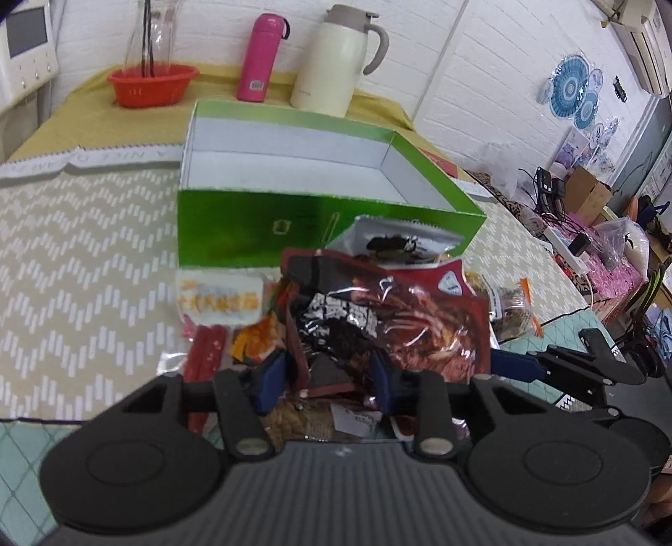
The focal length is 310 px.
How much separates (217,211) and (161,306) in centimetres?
7.3

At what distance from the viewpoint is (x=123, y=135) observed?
0.317m

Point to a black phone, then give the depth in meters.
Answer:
[595,339], 0.335 meters

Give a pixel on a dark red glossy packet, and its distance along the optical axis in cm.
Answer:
(403,324), 17.6 cm

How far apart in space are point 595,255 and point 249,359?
1.369 metres

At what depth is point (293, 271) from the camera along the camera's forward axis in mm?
171

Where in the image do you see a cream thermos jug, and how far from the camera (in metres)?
[339, 58], 0.517 metres

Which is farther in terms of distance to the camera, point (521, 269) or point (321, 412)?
point (521, 269)

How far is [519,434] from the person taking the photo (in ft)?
0.188

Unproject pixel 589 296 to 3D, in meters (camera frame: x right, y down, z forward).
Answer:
(0.673, 0.048, 0.674)

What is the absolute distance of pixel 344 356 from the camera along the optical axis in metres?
0.148

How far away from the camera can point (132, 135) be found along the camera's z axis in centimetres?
32.2

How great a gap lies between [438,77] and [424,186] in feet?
1.948

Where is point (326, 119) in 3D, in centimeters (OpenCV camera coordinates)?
(-2.6, -20.6, 36.5)

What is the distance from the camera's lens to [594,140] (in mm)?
1152

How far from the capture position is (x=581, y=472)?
0.133ft

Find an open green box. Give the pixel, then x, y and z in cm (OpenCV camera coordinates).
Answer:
(259, 226), at (-5.9, -3.6, 20.6)

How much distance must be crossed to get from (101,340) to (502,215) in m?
0.601

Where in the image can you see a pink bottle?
(259, 58)

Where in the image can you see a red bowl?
(151, 85)

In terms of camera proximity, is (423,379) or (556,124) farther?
(556,124)

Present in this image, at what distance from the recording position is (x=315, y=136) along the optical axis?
37.9 centimetres

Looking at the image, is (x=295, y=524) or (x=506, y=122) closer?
(x=295, y=524)
